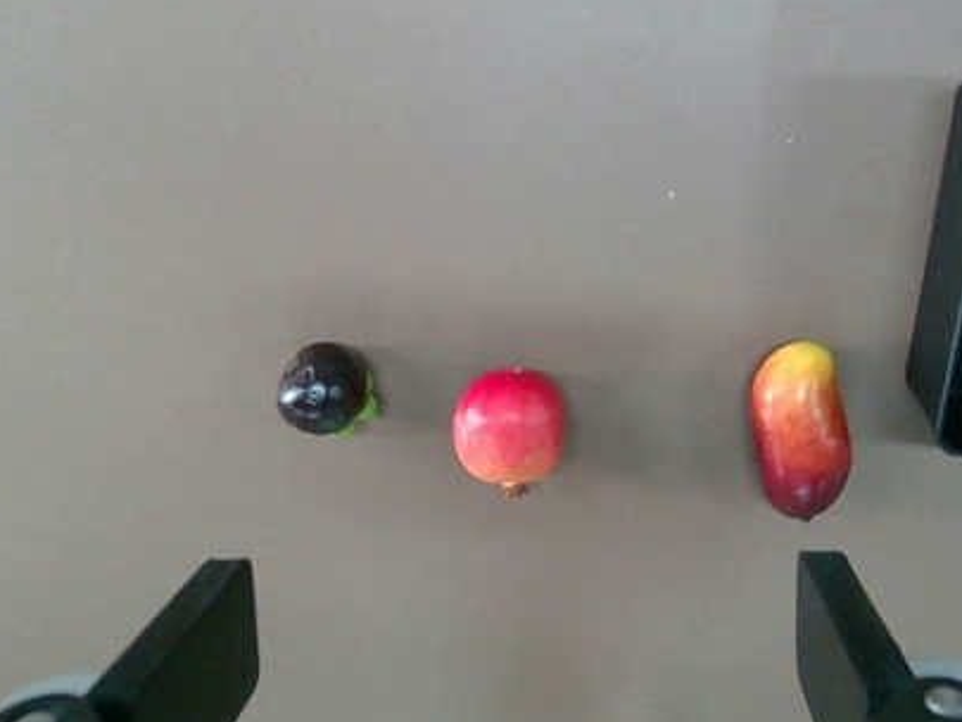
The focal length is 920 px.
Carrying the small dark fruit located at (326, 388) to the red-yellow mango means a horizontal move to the right in the frame.
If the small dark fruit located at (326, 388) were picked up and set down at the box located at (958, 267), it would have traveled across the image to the right.
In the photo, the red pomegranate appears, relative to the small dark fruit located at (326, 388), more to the right.
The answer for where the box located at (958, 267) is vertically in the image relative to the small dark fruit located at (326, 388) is up.
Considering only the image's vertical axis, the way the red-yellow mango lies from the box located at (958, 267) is down.
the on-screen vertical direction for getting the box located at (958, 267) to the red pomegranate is down
